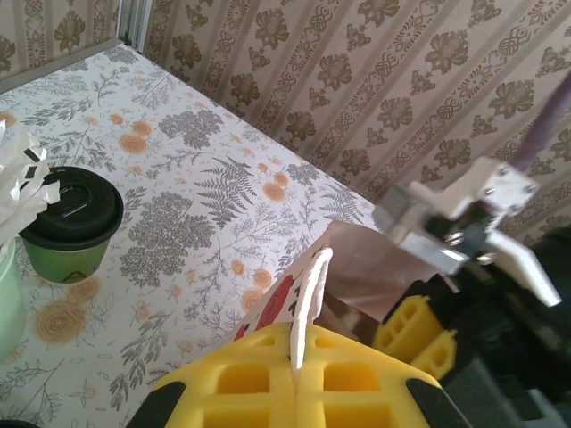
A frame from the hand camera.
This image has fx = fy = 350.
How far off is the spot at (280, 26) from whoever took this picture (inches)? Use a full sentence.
Seen from the camera, the spot at (280, 26) lies at a depth of 24.8 in.

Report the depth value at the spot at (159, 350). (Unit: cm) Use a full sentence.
Relative to the camera, the spot at (159, 350) sits at a depth of 37.8 cm.

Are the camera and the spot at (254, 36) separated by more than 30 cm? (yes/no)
Yes

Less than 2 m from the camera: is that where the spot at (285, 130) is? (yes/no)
Yes

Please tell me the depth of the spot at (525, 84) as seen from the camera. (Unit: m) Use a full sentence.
Looking through the camera, the spot at (525, 84) is about 0.573 m away.

